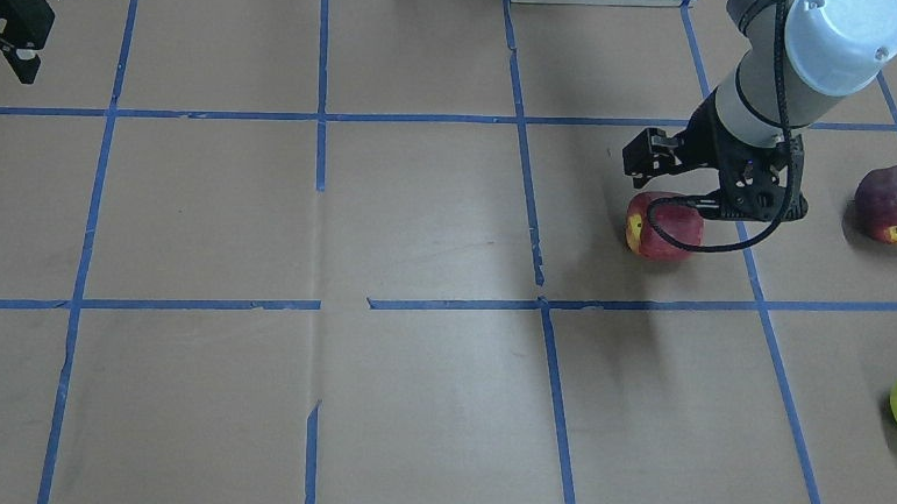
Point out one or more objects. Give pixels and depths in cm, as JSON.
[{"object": "dark red apple", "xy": [892, 204], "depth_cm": 87.2}]
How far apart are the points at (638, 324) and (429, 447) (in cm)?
26.0
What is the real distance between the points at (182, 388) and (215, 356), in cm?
4.5
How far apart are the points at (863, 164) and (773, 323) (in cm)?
26.2
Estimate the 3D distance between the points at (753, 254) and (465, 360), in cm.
35.1
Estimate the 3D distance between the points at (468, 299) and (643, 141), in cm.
24.6
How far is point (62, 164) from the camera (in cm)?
92.2
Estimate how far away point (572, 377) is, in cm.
82.8
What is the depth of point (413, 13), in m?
1.051
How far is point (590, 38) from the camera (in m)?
1.051
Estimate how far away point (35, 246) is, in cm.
87.1
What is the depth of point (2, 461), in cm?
76.4
